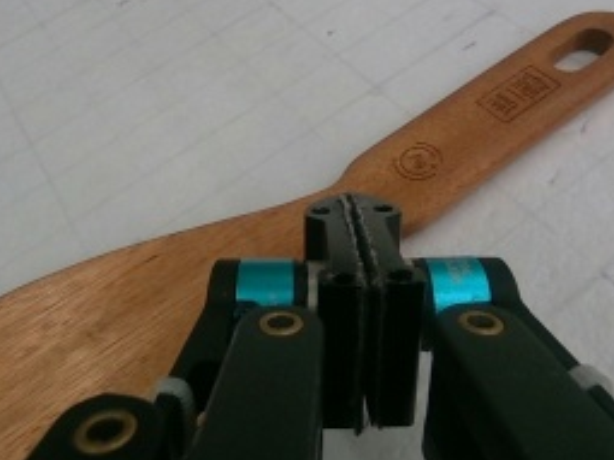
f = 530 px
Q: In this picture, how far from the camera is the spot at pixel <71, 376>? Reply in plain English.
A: Relative to the camera, the spot at pixel <71, 376> sits at a depth of 11.6 cm.
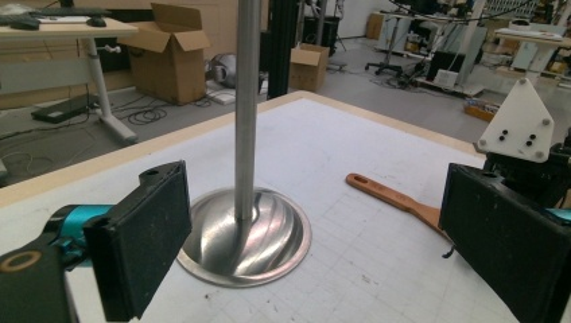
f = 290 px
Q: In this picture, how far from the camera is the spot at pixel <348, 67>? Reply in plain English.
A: Relative to the camera, the spot at pixel <348, 67> sits at a depth of 389.3 cm.
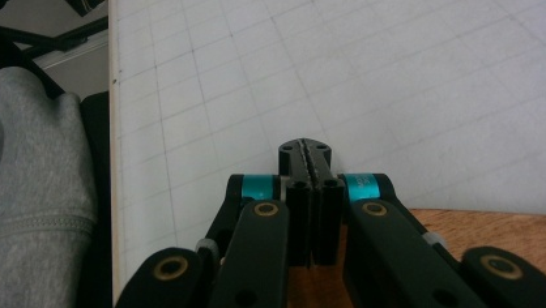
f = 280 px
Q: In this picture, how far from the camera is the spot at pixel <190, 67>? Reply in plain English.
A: Relative to the camera, the spot at pixel <190, 67> sits at a depth of 15.6 cm.
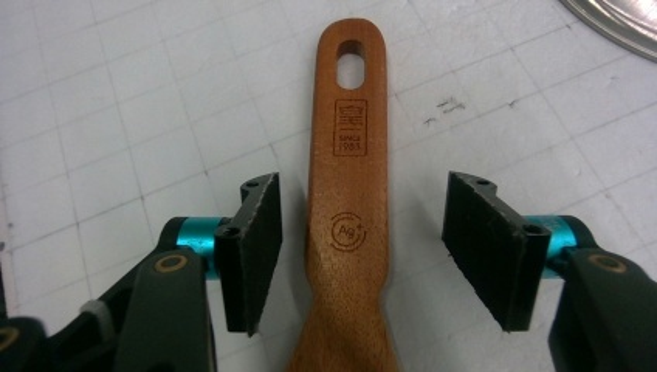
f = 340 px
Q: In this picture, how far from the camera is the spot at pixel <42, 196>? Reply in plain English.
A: Relative to the camera, the spot at pixel <42, 196> sits at a depth of 11.8 cm.
